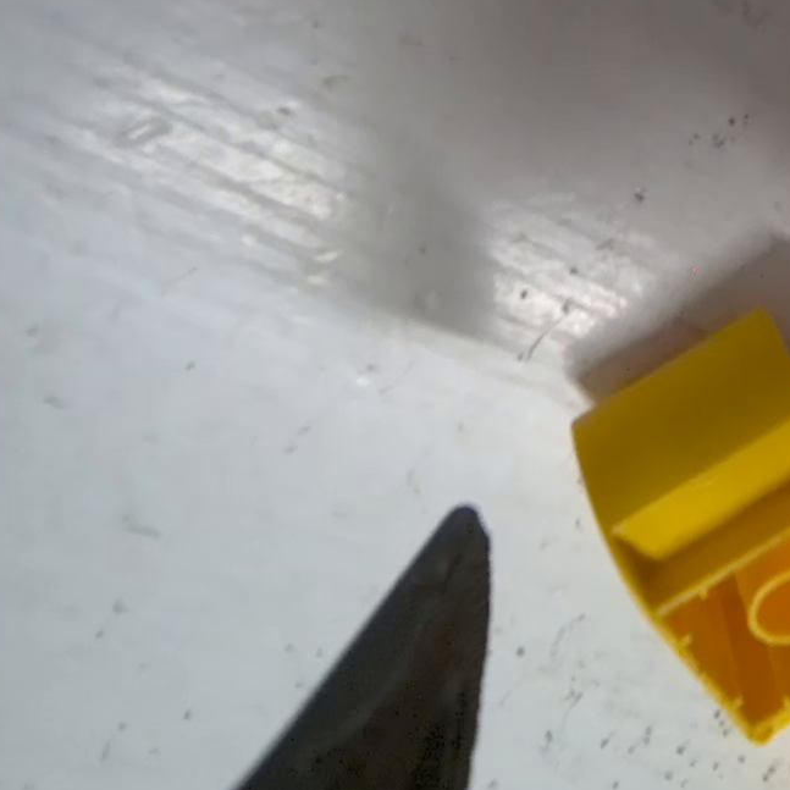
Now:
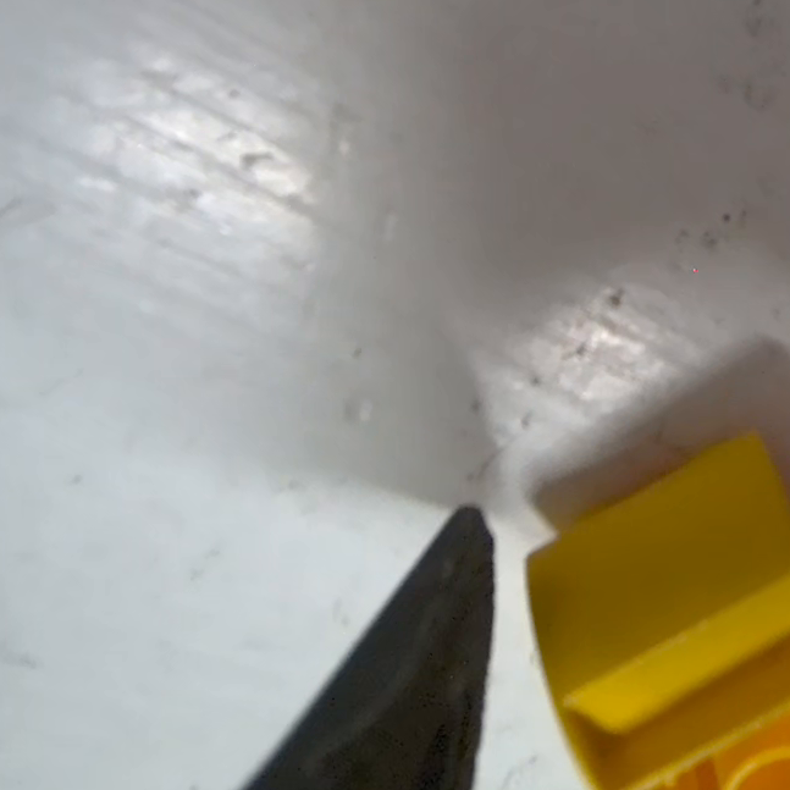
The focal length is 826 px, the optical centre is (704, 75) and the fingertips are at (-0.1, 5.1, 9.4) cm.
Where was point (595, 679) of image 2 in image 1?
[638, 511]
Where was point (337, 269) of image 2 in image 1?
[404, 176]
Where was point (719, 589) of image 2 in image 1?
[738, 435]
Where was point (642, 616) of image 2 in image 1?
[673, 460]
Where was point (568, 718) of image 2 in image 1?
[616, 546]
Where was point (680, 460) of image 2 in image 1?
[698, 338]
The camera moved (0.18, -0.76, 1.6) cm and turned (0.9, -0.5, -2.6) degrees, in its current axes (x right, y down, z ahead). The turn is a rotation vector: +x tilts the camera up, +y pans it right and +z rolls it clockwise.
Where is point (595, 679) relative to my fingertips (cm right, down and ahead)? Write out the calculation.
Match in image 1: (638, 511)
Lens distortion: small
With the camera's turn undone = (638, 511) rotated by (-0.9, 0.5, 2.6) degrees = (625, 524)
Shift in y = 524 - 679 = -155 px
Pixels from centre = 524 - 75 = 449 px
Depth = (focal length · move down - pixels from centre · move ahead) / shift = (826 · (-0.76) - 449 · 1.6) / (-155) = (-627.76 - 718.4) / (-155) = -1346.16 / (-155) = 8.7 cm
Right of the camera ≈ -1.1 cm
Down from the camera ≈ 6.0 cm
From the fingertips = (right, down, depth) - fingertips = (-1.1, 6.0, 8.7) - (-0.1, 5.1, 9.4) = (-1.0, 0.9, -0.7) cm
Would closing now pinch that exact spot? yes
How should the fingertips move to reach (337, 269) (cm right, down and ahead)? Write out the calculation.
Match in image 1: (404, 176)
Lens distortion: small
With the camera's turn undone = (404, 176) rotated by (-0.9, 0.5, 2.6) degrees = (407, 175)
Shift in y = 175 - 269 = -94 px
Pixels from centre = 175 - 75 = 100 px
Depth = (focal length · move down - pixels from centre · move ahead) / shift = (826 · (-0.76) - 100 · 1.6) / (-94) = (-627.76 - 160) / (-94) = -787.76 / (-94) = 8.4 cm
Right of the camera ≈ -3.7 cm
Down from the camera ≈ 1.8 cm
From the fingertips = (right, down, depth) - fingertips = (-3.7, 1.8, 8.4) - (-0.1, 5.1, 9.4) = (-3.6, -3.3, -1.0) cm
Would closing now pinch that exact spot? no
